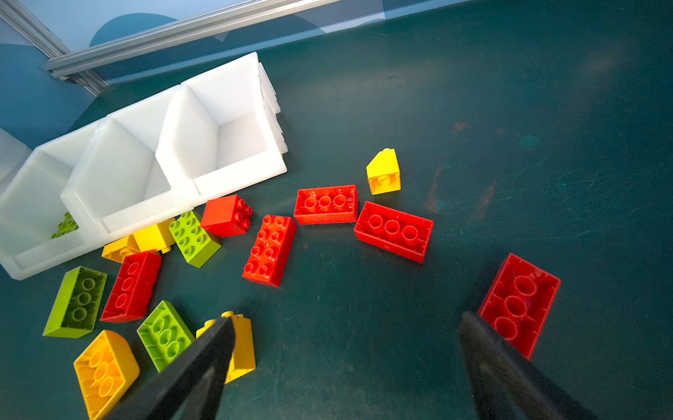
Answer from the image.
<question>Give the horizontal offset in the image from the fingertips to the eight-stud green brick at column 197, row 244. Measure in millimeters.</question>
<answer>Left by 154 millimeters</answer>
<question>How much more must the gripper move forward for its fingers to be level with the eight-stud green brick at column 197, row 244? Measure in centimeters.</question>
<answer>15.2 centimeters</answer>
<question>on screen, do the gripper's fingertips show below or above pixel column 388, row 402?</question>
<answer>Above</answer>
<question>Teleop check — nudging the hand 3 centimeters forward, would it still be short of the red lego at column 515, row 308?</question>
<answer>Yep</answer>
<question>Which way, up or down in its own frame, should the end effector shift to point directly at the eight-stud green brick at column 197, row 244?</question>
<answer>Down</answer>
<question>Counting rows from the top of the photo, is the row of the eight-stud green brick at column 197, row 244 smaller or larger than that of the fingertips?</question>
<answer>Smaller</answer>
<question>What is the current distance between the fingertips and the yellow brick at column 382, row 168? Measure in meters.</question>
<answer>0.170 meters</answer>
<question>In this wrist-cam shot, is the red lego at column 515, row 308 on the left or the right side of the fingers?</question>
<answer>Right</answer>
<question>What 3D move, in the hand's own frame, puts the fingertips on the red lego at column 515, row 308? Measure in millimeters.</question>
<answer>Right by 127 millimeters, down by 54 millimeters, forward by 51 millimeters</answer>
